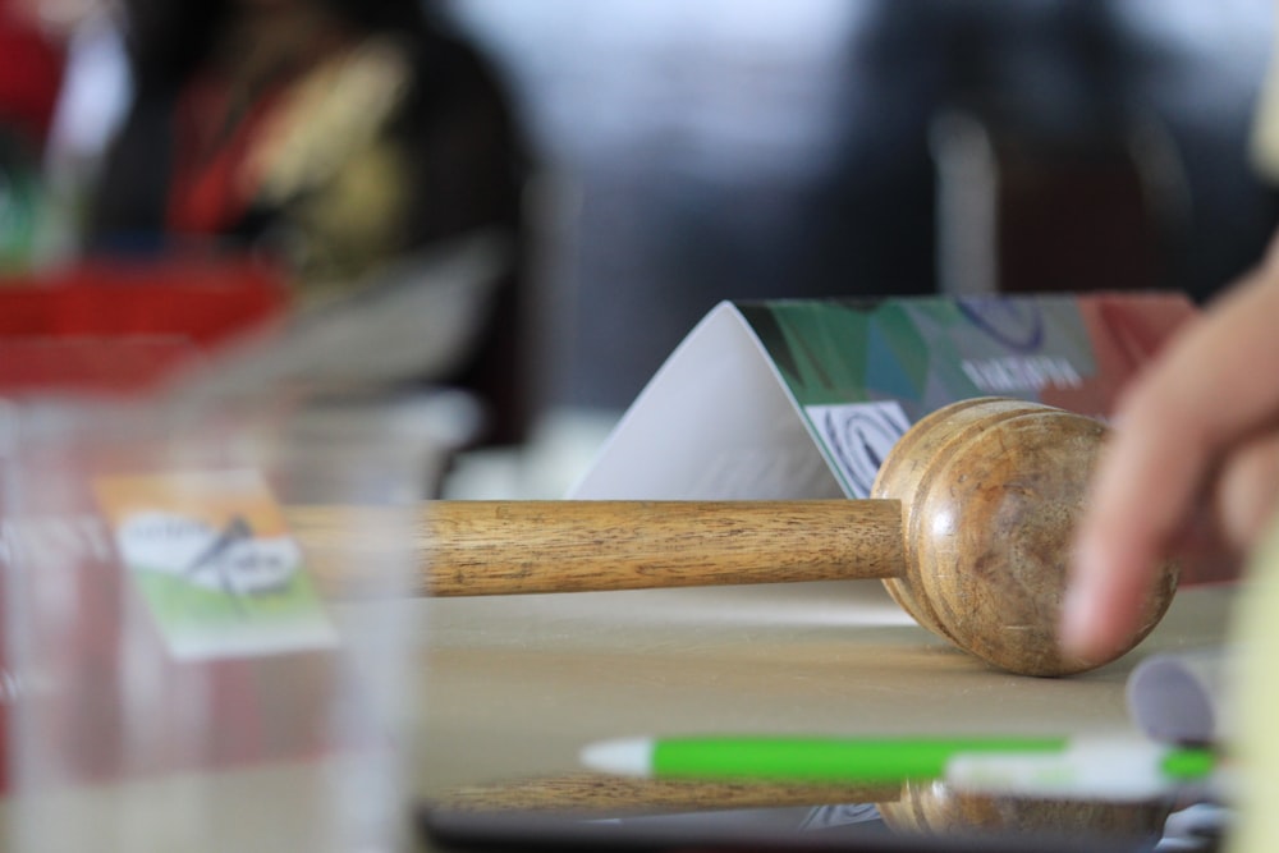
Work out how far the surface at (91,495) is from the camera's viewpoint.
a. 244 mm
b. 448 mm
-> b
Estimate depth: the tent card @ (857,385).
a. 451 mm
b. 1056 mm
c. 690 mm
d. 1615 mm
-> c
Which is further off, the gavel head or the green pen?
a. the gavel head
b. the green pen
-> a
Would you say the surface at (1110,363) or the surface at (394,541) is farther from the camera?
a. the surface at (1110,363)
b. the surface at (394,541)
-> a
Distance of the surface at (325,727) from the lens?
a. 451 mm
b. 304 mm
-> a
